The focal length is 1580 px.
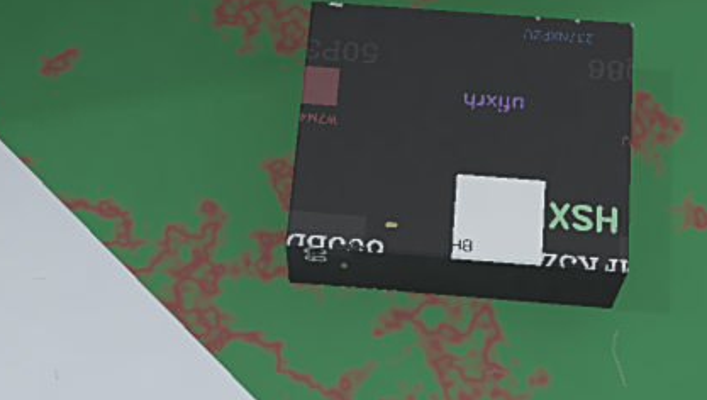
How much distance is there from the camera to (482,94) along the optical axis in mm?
438

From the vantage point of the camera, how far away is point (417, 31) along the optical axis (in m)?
0.446

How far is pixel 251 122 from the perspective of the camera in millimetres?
468

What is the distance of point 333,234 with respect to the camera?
0.421 m

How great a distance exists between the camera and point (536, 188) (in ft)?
1.400

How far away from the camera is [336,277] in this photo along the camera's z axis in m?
0.440

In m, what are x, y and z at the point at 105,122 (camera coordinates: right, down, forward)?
(-0.073, -0.023, 0.468)

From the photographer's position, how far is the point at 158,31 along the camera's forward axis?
0.480 m

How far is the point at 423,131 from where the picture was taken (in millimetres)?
433

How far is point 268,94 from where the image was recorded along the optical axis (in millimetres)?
472

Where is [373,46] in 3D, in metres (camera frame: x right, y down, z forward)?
(0.006, -0.043, 0.444)
